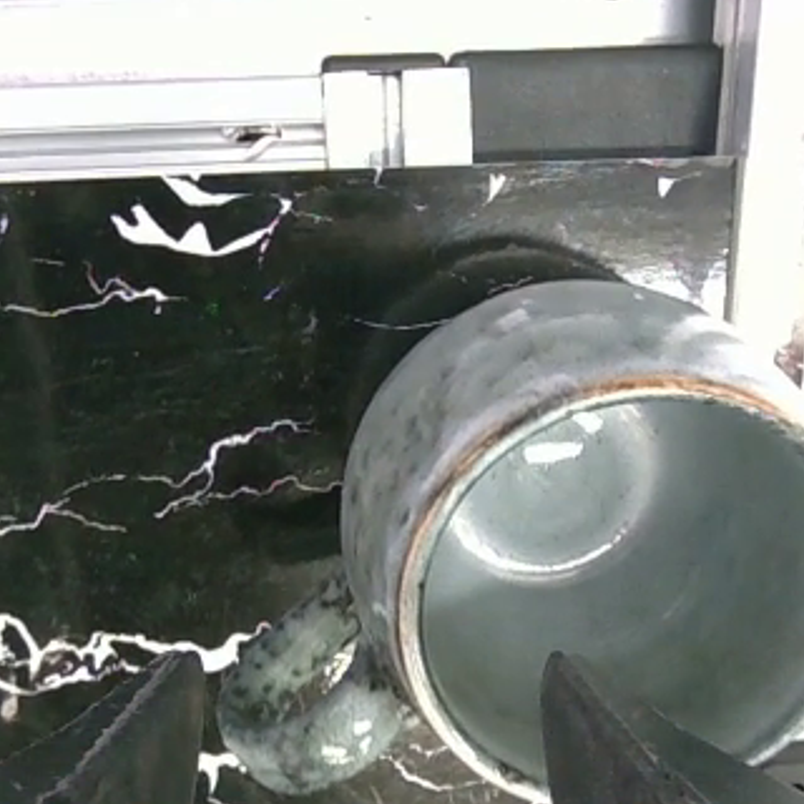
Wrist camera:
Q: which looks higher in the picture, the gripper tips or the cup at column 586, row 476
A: In the picture, the cup at column 586, row 476 appears higher than the gripper tips.
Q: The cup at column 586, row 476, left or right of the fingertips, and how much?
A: Just about 5.3 cm right.
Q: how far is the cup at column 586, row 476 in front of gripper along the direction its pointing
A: The cup at column 586, row 476: 9.0 cm.
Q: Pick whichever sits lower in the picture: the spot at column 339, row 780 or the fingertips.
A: The spot at column 339, row 780 is lower in the picture.
